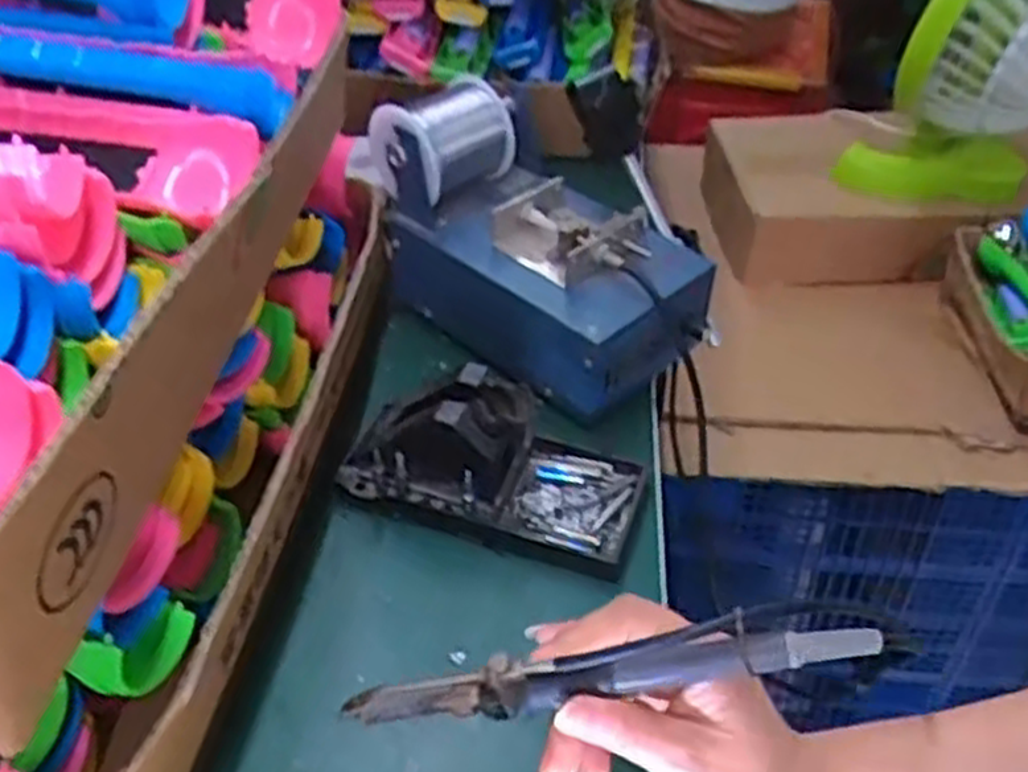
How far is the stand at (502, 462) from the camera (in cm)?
51.9
